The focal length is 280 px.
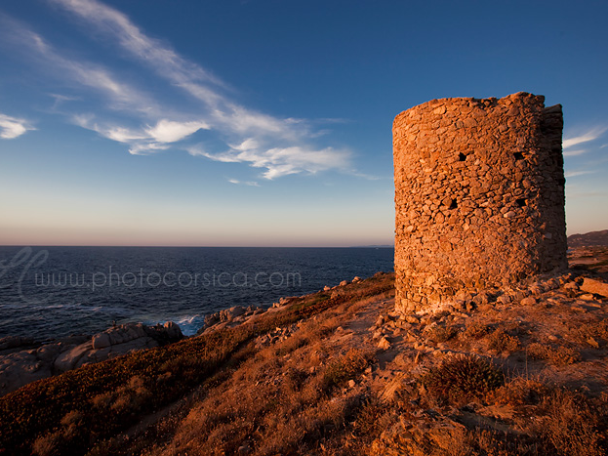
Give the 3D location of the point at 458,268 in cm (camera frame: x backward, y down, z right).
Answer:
(-835, 121, 462)

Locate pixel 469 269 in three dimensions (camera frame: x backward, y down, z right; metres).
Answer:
(-8.22, 1.22, 4.89)

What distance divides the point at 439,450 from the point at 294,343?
6.93 m

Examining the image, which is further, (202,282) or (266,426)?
(202,282)

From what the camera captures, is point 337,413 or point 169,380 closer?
point 337,413

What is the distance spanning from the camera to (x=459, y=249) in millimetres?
8325

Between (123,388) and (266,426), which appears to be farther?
(123,388)

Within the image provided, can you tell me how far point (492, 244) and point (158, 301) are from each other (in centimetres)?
3664

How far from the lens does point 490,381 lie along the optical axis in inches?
175

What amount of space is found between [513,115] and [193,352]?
44.7ft

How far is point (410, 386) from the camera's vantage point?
498 cm

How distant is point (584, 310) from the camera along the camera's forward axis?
6.70 m

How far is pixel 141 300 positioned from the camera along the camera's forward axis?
114 feet

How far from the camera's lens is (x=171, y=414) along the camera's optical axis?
6820 mm

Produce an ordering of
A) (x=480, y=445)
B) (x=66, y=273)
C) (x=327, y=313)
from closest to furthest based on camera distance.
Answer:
(x=480, y=445) → (x=327, y=313) → (x=66, y=273)

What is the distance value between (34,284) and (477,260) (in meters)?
59.7

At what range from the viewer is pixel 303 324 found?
12.8 meters

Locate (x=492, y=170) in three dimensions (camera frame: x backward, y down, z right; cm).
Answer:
(-816, -168, 550)

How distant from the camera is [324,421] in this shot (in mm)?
4744

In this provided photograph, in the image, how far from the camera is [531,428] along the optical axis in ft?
11.2

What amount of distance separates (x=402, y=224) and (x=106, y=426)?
988 centimetres

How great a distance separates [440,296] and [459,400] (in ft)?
15.5

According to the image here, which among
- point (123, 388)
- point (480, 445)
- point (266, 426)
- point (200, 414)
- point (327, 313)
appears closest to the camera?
point (480, 445)
